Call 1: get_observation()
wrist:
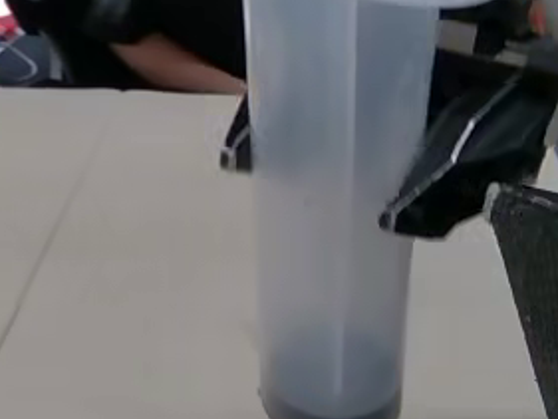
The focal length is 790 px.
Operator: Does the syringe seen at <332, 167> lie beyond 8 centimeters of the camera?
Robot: yes
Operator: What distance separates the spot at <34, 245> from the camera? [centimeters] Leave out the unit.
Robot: 52.6
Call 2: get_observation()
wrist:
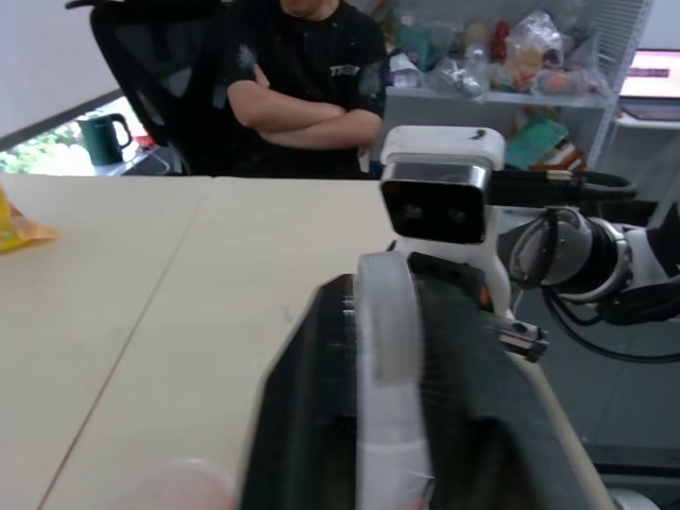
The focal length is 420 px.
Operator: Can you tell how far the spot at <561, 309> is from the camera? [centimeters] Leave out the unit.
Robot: 32.8
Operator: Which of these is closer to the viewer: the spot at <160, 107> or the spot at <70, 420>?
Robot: spot at <70, 420>
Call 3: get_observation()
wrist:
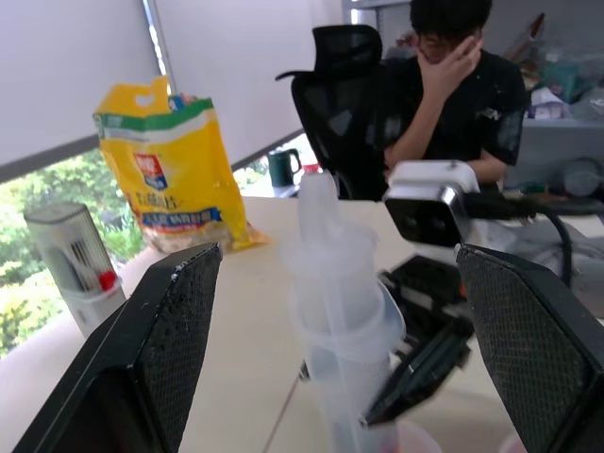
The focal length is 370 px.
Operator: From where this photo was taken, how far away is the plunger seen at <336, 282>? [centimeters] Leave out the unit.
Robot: 14.9
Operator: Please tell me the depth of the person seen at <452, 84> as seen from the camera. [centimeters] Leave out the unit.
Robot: 87.4
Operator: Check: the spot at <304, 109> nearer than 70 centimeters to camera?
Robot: no
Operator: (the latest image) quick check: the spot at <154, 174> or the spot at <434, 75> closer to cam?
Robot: spot at <154, 174>
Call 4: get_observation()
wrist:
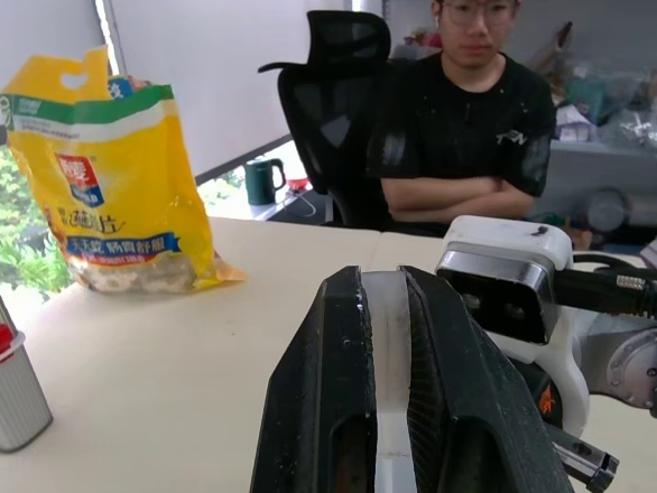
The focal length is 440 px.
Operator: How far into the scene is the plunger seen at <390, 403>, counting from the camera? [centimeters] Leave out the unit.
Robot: 8.8
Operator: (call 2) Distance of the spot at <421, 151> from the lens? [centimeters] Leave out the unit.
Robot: 16.3
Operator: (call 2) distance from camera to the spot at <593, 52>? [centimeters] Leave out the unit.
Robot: 135.2
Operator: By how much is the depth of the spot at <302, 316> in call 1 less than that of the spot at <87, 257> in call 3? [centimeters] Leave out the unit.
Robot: 21.2
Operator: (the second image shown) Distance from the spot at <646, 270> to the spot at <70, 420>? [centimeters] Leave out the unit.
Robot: 44.2
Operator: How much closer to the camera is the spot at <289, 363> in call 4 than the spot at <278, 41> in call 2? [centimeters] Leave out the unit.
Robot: 87.6
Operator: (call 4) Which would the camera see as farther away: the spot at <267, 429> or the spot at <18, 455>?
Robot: spot at <18, 455>
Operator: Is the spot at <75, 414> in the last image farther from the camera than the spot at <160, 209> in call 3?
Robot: no
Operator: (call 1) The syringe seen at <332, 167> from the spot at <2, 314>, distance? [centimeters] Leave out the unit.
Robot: 34.5
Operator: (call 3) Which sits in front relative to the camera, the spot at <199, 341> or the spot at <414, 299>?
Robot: spot at <199, 341>
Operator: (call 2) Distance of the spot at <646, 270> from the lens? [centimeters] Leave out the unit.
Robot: 30.8
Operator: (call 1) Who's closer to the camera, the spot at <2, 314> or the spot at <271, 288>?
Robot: spot at <271, 288>
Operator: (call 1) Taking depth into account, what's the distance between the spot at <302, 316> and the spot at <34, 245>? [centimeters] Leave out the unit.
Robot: 36.6
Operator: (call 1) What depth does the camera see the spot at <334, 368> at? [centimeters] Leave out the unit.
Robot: 21.2
